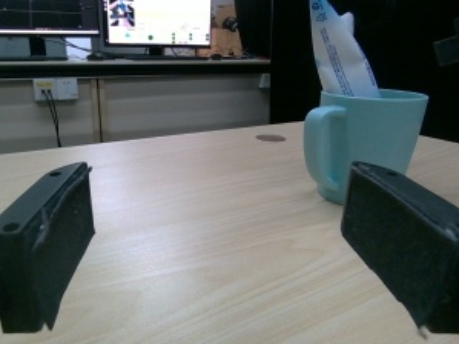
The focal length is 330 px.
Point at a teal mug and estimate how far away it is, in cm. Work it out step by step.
Pixel: (364, 129)
Endpoints: (304, 146), (413, 146)
Span in the image = 413 - 304 = 109 px
Physical span ≈ 9.6 cm
Distance from the camera = focal length · physical span / span in the image = 330 · 9.6 / 109 = 29.1 cm
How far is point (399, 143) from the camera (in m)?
0.280
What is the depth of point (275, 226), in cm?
27.1
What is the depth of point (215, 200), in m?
0.317
